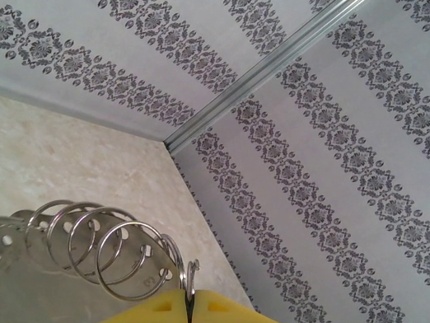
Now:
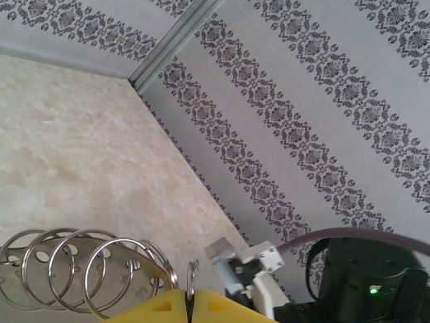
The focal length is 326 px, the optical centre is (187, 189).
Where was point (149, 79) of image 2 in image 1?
[183, 143]
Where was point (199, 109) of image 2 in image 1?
[227, 177]
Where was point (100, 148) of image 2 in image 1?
[133, 208]
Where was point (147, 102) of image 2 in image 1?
[178, 164]
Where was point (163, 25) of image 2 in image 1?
[203, 100]
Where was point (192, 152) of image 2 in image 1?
[214, 217]
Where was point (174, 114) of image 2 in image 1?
[202, 179]
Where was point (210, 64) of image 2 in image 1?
[242, 138]
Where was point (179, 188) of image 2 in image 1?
[200, 254]
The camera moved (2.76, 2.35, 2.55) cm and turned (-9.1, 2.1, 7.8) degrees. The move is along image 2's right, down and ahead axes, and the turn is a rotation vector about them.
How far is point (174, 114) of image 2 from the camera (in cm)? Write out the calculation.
In image 1: (202, 179)
Lens distortion: small
With the camera's turn undone = (202, 179) rotated by (9.1, -2.1, -7.8) degrees = (185, 125)
Parallax in x = 185 − 174 = 11 px
Pixels from centre = 185 − 187 = -2 px
Depth = (focal length × move right − pixels from centre × move ahead) / parallax = (326 × 2.76 − (-2) × 2.55) / 11 = (899.76 − (-5.1)) / 11 = 904.86 / 11 = 82.3 cm
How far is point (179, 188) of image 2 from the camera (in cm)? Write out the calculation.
In image 1: (200, 254)
Lens distortion: small
With the camera's turn undone = (200, 254) rotated by (9.1, -2.1, -7.8) degrees = (193, 200)
Parallax in x = 193 − 179 = 14 px
Pixels from centre = 193 − 187 = 6 px
Depth = (focal length × move right − pixels from centre × move ahead) / parallax = (326 × 2.76 − 6 × 2.55) / 14 = (899.76 − 15.3) / 14 = 884.46 / 14 = 63.2 cm
